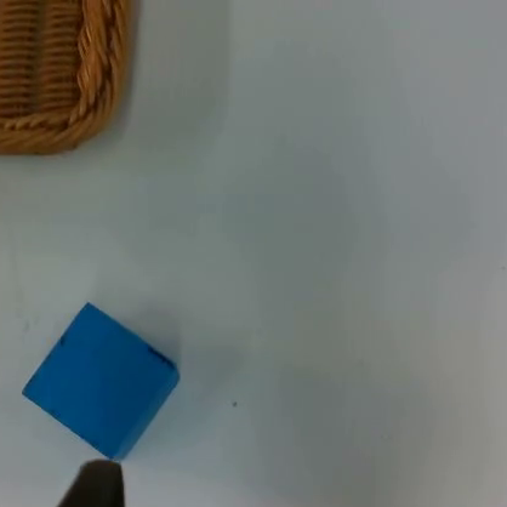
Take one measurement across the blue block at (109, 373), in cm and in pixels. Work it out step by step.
True span: about 5.0 cm
Edge pixels: (70, 428), (136, 336)
Span in pixels = sqrt((136 - 70)^2 + (428 - 336)^2) = 113 px
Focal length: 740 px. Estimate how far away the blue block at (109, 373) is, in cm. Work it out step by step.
Depth = focal length * true span / span in pixels = 740 * 5.0 / 113 = 32.7 cm
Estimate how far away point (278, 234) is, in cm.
38.1
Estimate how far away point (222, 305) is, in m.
0.38
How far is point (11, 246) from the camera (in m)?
0.39
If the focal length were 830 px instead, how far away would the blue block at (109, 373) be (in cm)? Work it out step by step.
Depth = focal length * true span / span in pixels = 830 * 5.0 / 113 = 36.7 cm
